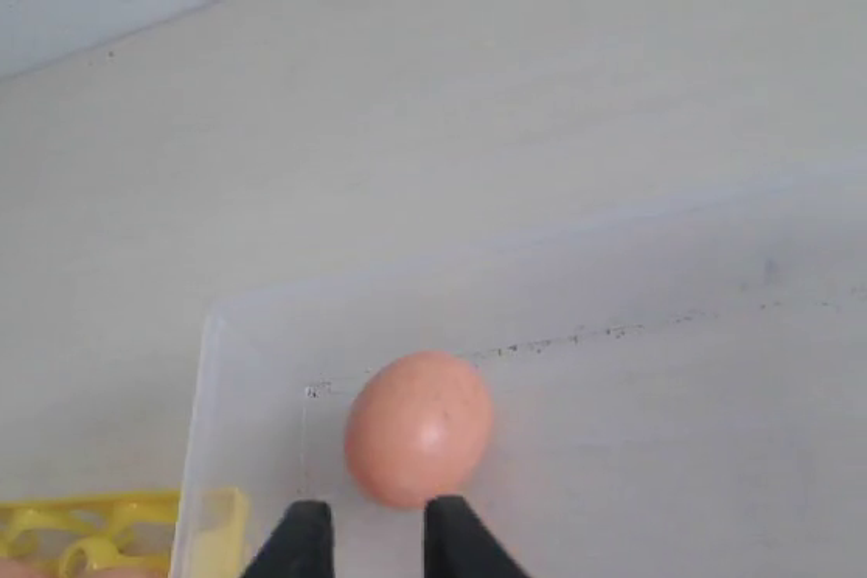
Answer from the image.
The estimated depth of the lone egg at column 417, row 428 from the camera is 22.8cm.
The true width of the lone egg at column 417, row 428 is 4.6cm.
